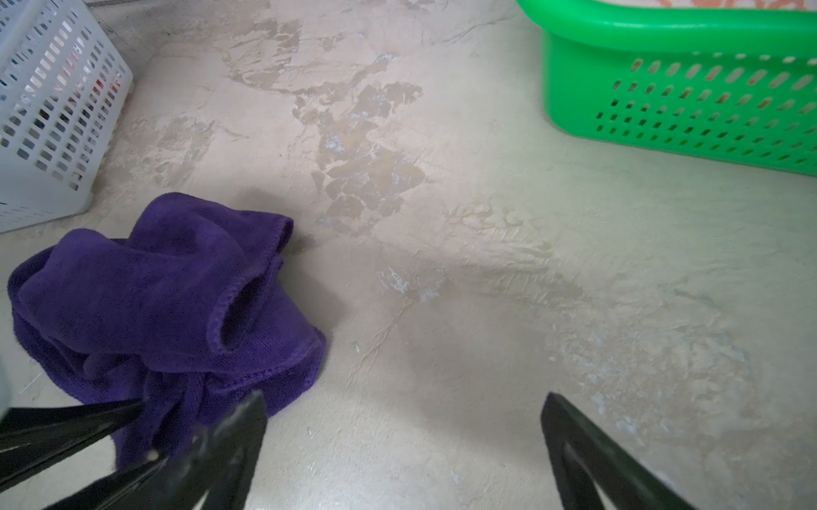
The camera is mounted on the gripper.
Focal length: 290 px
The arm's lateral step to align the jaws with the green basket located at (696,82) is 0.137 m right.
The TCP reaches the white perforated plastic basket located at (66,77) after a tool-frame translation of 0.324 m left, 0.104 m up and 0.262 m forward.
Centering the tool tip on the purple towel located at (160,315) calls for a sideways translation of 0.111 m left.
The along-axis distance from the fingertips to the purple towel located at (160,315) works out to 0.045 m.
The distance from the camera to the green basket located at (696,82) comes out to 0.132 m.
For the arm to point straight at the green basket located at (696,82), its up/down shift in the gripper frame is 0.093 m up.
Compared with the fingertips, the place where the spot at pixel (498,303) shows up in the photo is higher.
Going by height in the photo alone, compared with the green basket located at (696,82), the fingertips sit lower.
